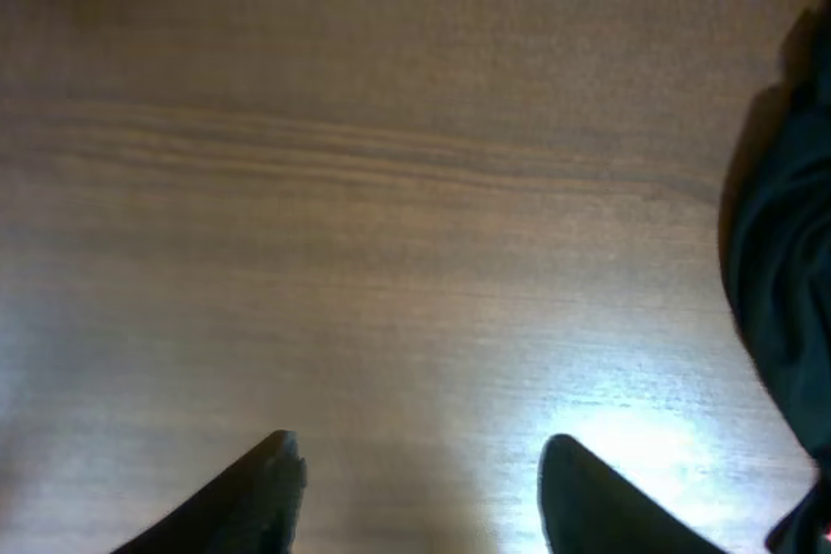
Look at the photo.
### Does reaching the dark cloth seen at 820,245 mean moving the hand left or right?
right

### gripper pushed 400 millimeters where it points... still short of the dark cloth seen at 820,245? Return a boolean.
False

